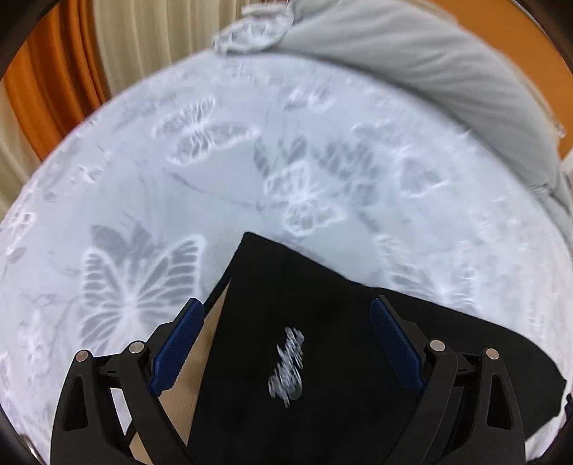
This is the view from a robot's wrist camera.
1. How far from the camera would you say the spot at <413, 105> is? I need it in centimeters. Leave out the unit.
34.9
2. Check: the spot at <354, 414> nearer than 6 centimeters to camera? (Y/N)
N
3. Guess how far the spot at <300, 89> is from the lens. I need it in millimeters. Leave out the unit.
285
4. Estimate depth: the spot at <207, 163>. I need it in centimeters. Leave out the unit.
19.0
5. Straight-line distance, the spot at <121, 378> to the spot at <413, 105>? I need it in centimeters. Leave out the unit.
55.3
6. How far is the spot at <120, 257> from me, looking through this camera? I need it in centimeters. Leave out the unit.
13.8
